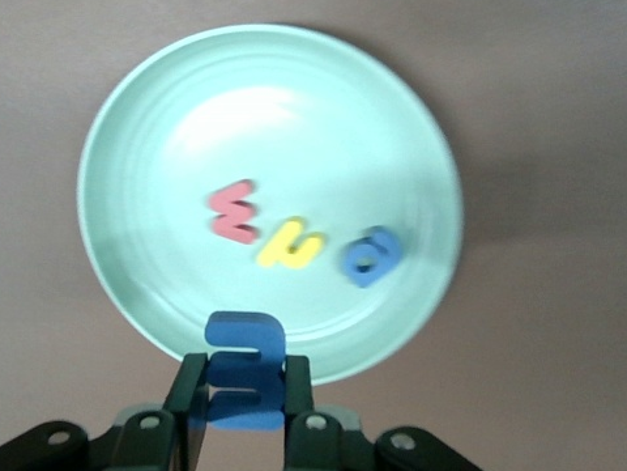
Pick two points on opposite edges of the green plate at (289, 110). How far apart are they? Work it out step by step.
Physical size ≈ 19.8 cm
Edges: (81, 164), (461, 233)
Apparent size = √((461 - 81)² + (233 - 164)²) = 386 px
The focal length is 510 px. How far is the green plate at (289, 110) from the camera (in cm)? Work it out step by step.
Distance = focal length · physical size / apparent size = 510 · 19.8 / 386 = 26.2 cm
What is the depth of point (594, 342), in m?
0.284
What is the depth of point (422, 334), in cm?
29.9
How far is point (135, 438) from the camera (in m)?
0.110
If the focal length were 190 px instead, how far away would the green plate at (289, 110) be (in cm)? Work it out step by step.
Distance = focal length · physical size / apparent size = 190 · 19.8 / 386 = 9.7 cm
